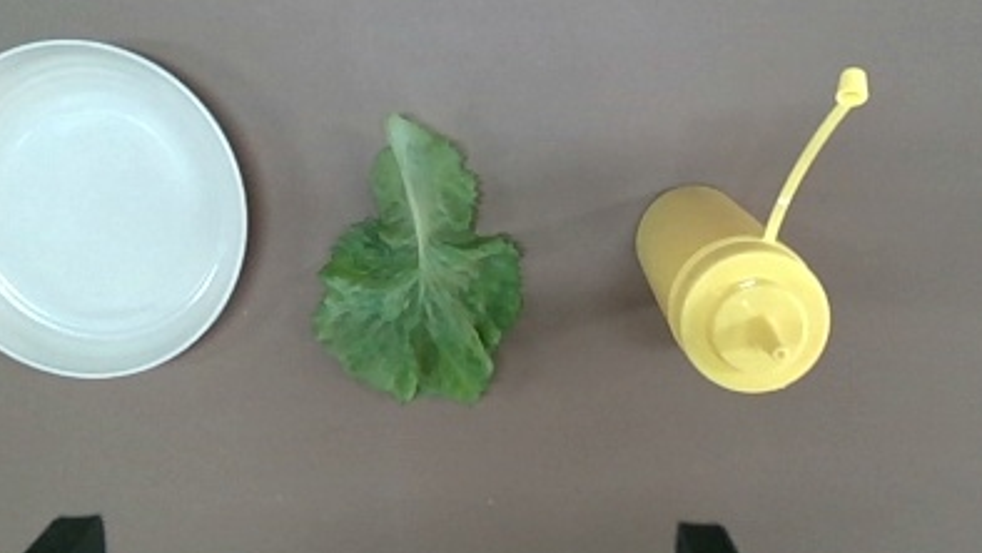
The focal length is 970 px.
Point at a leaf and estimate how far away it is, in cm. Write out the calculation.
Position in the image: (422, 297)
Endpoints: (378, 387), (473, 176)
Size in pixels = √((473 - 378)² + (387 - 176)²) = 231 px
Actual size ≈ 13.9 cm
Distance = focal length × actual size / size in pixels = 970 × 13.9 / 231 = 58.4 cm
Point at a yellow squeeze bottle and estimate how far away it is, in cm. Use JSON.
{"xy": [743, 305], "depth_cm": 38.7}
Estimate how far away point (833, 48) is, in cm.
53.1
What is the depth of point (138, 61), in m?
0.538
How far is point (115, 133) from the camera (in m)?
0.563
